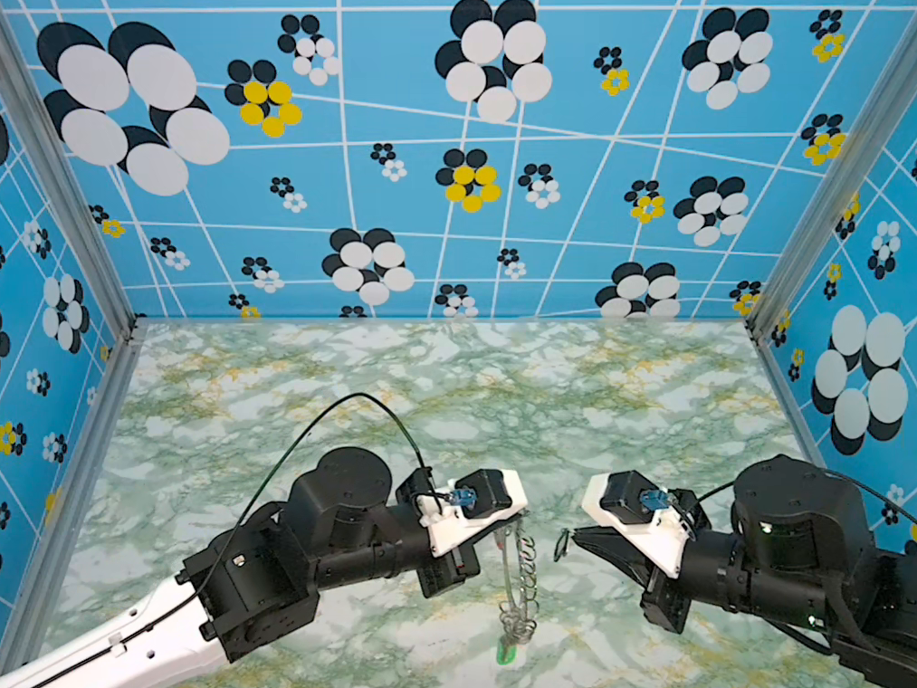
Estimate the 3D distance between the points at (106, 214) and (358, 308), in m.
0.452
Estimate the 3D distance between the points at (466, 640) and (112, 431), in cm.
65.1
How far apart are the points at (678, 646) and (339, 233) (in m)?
0.796
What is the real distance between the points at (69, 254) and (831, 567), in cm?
109.9
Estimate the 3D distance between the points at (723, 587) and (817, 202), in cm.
81.7
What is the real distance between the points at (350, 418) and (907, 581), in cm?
77.3
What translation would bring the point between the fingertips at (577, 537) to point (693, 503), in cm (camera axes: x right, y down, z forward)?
8.0, -4.2, -6.0
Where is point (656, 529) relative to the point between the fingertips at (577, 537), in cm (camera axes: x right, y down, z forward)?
2.5, -3.5, -12.5
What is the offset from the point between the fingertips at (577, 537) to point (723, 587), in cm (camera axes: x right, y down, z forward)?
7.8, 1.0, -11.6
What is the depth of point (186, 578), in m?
0.480
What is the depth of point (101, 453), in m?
1.067
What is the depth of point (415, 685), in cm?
83.0
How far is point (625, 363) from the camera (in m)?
1.163
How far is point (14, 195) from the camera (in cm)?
94.6
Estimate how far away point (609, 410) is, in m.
1.101
